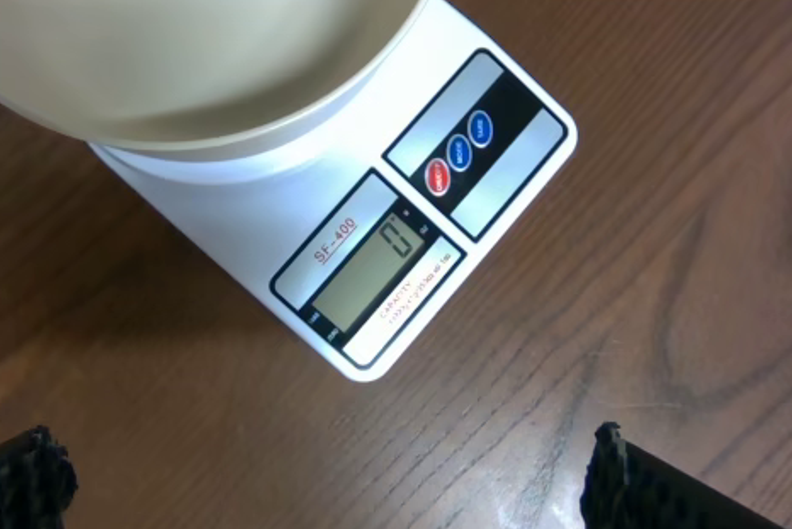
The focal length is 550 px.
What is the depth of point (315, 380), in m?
0.246
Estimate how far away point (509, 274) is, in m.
0.252
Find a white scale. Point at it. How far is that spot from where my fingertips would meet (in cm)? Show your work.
Where the fingertips would meet: pixel (327, 469), depth ≈ 9.5 cm
White scale: pixel (352, 221), depth ≈ 23.4 cm
Forward = object depth − fingertip depth = 23.4 − 9.5 = 13.9 cm
Right of the fingertips ≈ 0.9 cm
Down from the fingertips ≈ -5.6 cm
Total distance = √(forward² + right² + down²) = √(13.9² + 0.9² + (-5.6)²) = 15.0 cm
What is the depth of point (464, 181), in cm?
24.0
